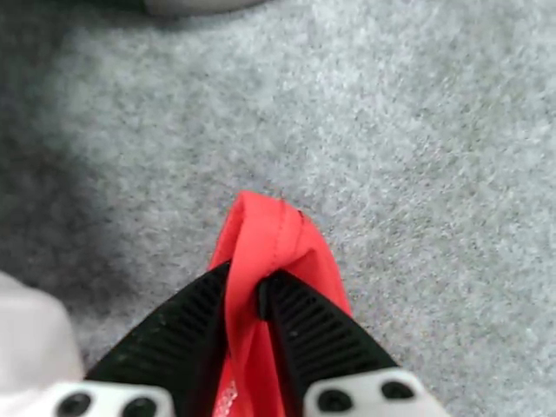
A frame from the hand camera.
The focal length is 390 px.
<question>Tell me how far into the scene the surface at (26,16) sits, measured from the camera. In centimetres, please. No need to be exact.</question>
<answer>About 10 cm</answer>
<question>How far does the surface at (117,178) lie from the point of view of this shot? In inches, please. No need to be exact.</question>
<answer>About 4 in</answer>
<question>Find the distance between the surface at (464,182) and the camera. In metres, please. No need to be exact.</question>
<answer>About 0.13 m</answer>
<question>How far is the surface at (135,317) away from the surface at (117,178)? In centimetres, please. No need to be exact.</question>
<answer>About 4 cm</answer>
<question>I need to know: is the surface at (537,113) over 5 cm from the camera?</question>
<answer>Yes</answer>
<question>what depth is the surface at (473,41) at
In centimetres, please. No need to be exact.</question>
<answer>About 11 cm</answer>
